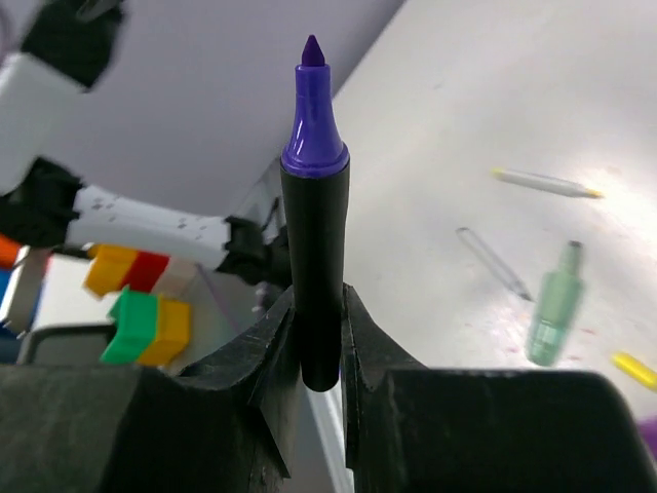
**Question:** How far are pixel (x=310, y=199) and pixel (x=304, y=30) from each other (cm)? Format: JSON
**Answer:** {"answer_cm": 73}

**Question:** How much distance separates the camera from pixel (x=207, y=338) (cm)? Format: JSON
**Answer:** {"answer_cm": 88}

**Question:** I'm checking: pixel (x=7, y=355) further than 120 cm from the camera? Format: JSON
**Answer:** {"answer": true}

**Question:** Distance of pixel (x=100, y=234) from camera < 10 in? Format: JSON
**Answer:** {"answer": false}

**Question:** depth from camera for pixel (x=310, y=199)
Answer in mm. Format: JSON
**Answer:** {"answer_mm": 92}

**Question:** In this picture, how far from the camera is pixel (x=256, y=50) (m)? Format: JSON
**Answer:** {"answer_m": 0.72}

